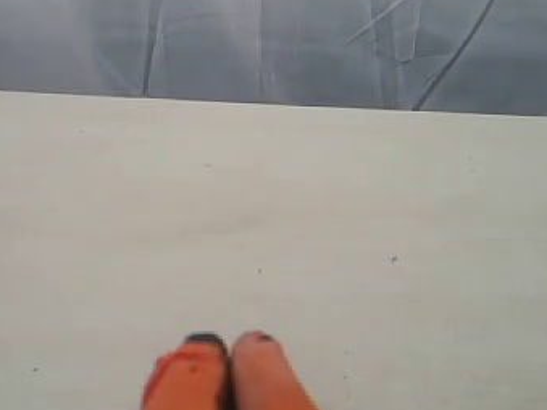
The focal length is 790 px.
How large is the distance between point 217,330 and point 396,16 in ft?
1.565

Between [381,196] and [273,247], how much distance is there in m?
0.104

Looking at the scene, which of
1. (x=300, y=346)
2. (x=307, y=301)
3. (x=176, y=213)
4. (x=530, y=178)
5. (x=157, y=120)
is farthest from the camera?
(x=157, y=120)

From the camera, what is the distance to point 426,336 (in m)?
0.438

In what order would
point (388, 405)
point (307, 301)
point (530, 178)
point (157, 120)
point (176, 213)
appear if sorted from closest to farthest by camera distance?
point (388, 405), point (307, 301), point (176, 213), point (530, 178), point (157, 120)

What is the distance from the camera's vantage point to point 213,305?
0.449 meters

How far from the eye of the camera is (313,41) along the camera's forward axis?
81.7cm

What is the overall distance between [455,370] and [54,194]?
0.957 feet

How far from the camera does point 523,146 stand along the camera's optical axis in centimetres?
64.4

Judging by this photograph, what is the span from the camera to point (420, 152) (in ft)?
2.058

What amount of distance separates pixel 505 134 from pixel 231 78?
299 millimetres

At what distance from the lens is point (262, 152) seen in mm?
615

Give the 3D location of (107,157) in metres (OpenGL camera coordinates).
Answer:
(-0.126, 0.036, -0.596)

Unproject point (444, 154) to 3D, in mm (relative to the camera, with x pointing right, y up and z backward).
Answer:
(132, 40, -626)

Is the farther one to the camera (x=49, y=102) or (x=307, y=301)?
(x=49, y=102)

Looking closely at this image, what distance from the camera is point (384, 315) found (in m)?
0.451

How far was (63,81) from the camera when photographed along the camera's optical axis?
2.687ft

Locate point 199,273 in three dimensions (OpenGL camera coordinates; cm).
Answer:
(-4.5, -4.1, -47.5)

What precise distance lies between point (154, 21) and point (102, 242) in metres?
0.369

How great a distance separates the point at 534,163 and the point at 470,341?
230 millimetres

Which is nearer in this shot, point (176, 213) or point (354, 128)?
point (176, 213)

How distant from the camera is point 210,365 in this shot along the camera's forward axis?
104 millimetres
